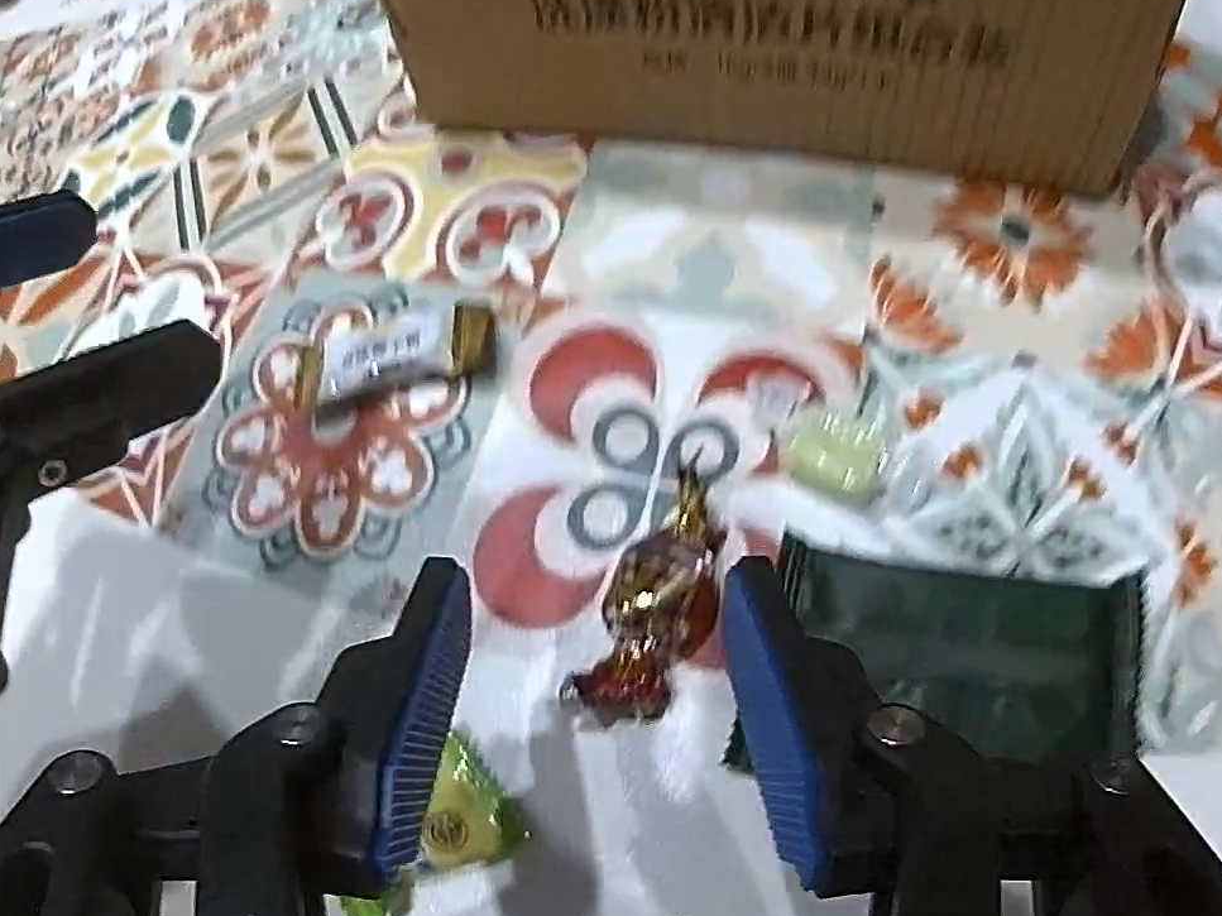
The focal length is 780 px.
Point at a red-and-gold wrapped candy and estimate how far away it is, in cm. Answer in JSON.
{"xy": [655, 610], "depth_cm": 15.8}
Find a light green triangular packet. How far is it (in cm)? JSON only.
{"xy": [478, 819], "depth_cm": 14.1}
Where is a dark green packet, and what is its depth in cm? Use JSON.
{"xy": [964, 642], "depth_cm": 14.3}
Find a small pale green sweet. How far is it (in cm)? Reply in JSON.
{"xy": [832, 461], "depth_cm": 17.1}
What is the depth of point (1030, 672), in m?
0.136
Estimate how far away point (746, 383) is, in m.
0.196
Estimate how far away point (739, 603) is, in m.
0.111
